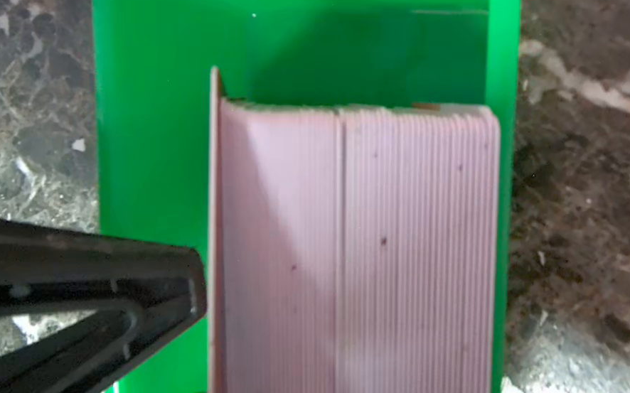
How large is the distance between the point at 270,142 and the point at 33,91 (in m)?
0.14

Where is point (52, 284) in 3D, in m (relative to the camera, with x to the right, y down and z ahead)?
(-0.047, 0.015, 0.111)

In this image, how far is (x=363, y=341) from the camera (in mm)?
87

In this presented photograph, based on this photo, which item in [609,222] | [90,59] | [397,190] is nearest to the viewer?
[397,190]

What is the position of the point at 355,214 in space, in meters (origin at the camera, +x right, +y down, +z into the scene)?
(0.008, 0.003, 0.085)

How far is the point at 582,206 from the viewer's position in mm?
108

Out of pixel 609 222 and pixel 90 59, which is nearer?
pixel 609 222

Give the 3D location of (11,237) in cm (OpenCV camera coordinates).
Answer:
(-5.1, 0.6, 10.4)

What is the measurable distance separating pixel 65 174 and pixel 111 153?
8.7cm

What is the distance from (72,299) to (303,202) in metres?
0.05

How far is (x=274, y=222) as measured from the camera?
3.67 inches

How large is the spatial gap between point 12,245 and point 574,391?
126 millimetres

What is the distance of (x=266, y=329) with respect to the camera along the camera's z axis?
9.7cm

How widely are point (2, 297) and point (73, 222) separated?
98mm

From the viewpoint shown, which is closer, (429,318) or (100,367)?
(429,318)

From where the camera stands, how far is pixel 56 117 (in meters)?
0.20

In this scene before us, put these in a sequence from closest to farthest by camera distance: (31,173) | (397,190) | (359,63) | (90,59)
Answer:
(397,190), (359,63), (90,59), (31,173)

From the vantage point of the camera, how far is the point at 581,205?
0.355 feet

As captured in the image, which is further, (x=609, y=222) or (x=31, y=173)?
(x=31, y=173)

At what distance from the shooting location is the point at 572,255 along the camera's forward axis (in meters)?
0.11

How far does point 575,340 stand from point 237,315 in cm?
8.2

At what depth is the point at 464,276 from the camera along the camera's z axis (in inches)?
3.01

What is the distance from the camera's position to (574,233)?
0.362 ft
